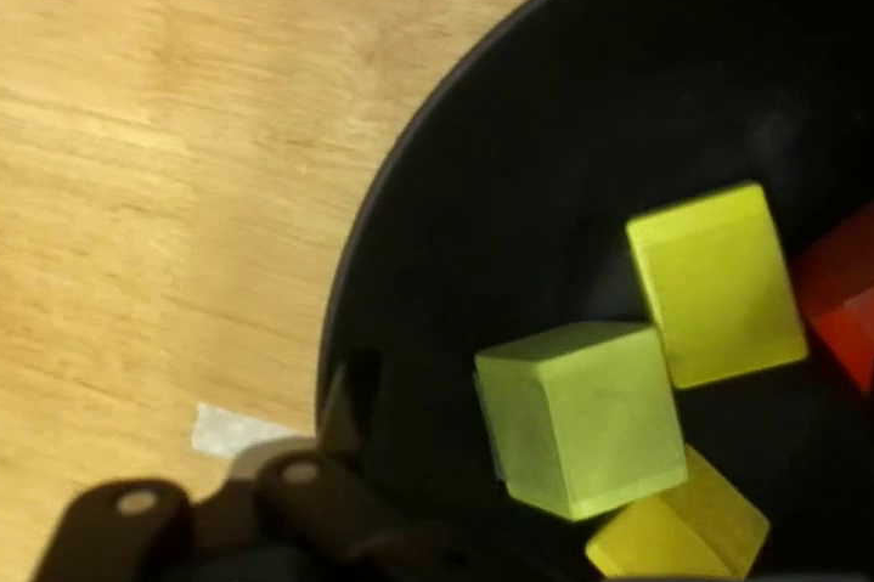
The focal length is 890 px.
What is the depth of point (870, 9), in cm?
15.6
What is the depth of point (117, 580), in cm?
9.2
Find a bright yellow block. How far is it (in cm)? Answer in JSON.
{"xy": [691, 532], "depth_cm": 19.0}
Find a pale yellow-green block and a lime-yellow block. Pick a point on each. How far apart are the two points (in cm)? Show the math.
Pale yellow-green block: pixel (706, 241), depth ≈ 18.0 cm
Lime-yellow block: pixel (571, 384), depth ≈ 17.5 cm
Difference across the image ≈ 4.0 cm
Depth difference = 18.0 − 17.5 = 0.5 cm
Distance = √(difference across the image² + depth difference²) = √(4.0² + 0.5²) = 4.0 cm
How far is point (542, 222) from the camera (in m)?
0.193
